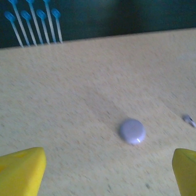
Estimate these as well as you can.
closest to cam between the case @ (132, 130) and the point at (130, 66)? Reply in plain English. The case @ (132, 130) is closer.
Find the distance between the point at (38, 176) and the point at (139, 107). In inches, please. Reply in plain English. Straight line: 11.6 inches.
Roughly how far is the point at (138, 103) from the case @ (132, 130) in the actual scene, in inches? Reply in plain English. roughly 3.3 inches
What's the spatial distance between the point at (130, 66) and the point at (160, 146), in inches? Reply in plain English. Estimated: 8.8 inches.
